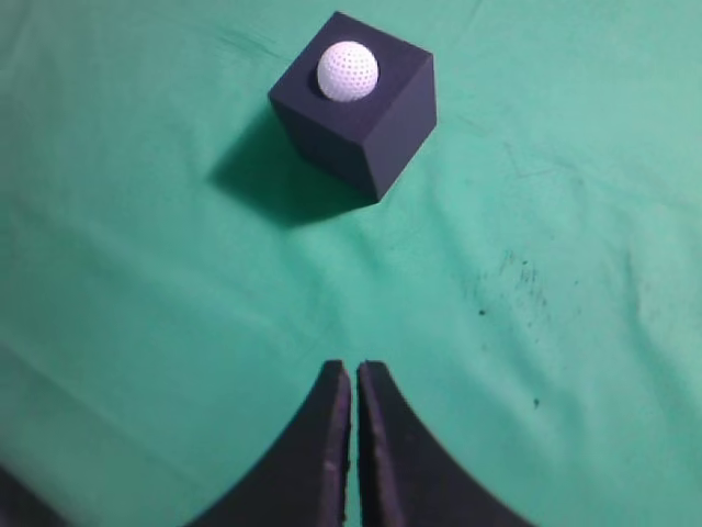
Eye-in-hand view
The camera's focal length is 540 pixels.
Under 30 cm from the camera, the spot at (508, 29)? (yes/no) no
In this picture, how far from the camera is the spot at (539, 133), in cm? 41.3
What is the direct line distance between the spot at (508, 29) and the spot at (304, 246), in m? 0.252
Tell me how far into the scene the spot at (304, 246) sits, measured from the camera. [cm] 40.9
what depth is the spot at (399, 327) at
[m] 0.374
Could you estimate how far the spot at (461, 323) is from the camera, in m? 0.368
